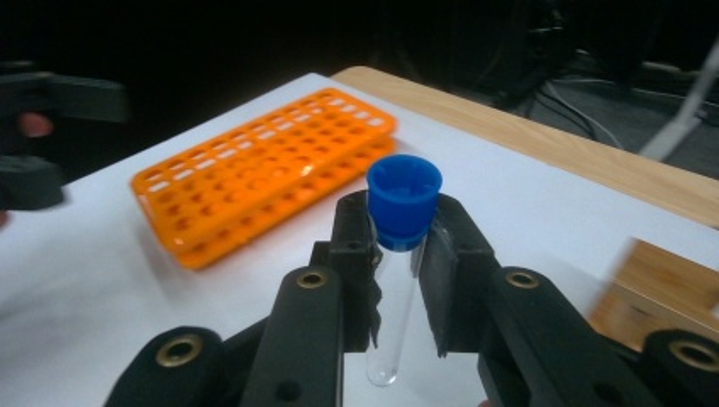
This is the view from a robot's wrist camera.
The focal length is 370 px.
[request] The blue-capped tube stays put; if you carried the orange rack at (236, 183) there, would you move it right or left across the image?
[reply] right
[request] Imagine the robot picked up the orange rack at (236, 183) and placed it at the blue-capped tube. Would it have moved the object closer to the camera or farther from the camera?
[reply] closer
